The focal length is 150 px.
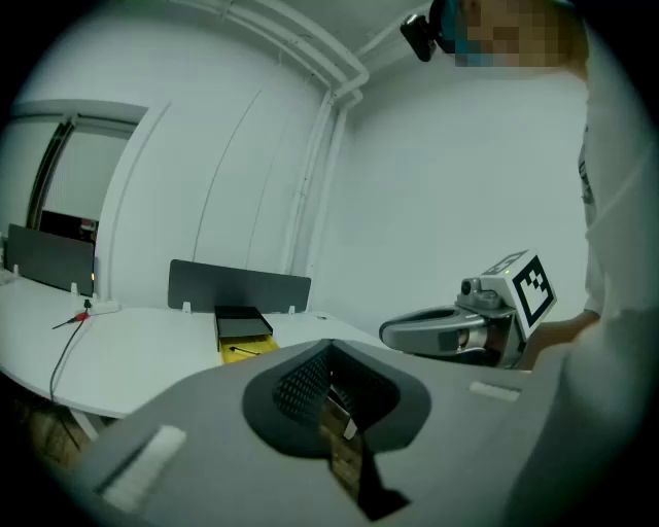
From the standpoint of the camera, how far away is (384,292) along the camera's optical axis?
91.3 cm

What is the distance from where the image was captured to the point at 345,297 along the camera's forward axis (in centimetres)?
110.9

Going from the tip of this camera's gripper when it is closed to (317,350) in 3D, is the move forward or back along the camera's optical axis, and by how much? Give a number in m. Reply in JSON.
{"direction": "back", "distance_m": 0.020}

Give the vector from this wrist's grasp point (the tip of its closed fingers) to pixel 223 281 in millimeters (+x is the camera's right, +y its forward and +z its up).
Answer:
(-543, 583, -41)

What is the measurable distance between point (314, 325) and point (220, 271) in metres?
0.594

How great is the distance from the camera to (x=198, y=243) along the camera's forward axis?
0.687 m

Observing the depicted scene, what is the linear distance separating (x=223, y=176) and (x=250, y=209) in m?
0.253

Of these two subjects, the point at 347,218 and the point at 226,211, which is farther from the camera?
the point at 347,218

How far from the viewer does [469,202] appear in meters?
0.630

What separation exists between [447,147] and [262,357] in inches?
50.74

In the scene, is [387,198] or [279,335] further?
[387,198]

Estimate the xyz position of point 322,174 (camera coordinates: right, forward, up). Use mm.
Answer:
(-61, 1192, 738)

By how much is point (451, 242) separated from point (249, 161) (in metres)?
1.254

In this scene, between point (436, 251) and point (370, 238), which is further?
point (370, 238)

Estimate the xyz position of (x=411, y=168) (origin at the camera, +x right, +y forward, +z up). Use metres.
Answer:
(0.554, 0.895, 0.647)

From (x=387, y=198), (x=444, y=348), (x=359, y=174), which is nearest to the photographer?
(x=444, y=348)

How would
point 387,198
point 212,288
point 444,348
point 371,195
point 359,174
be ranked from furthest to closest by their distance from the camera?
1. point 359,174
2. point 371,195
3. point 387,198
4. point 212,288
5. point 444,348

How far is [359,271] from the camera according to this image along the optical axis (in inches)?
41.99

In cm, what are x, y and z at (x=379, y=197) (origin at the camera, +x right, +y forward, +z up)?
(35.7, 104.9, 47.7)

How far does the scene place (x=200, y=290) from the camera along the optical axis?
62.0 centimetres

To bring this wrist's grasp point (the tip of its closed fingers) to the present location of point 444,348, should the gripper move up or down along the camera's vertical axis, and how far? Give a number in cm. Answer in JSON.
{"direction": "down", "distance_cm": 1.9}

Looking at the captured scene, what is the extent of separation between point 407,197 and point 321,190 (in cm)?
63.6

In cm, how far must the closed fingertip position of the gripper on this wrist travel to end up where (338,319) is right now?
102.4

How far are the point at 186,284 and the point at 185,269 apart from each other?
7.4 centimetres

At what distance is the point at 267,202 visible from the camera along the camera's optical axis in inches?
36.34

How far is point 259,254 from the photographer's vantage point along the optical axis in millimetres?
932

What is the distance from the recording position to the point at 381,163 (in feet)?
3.554
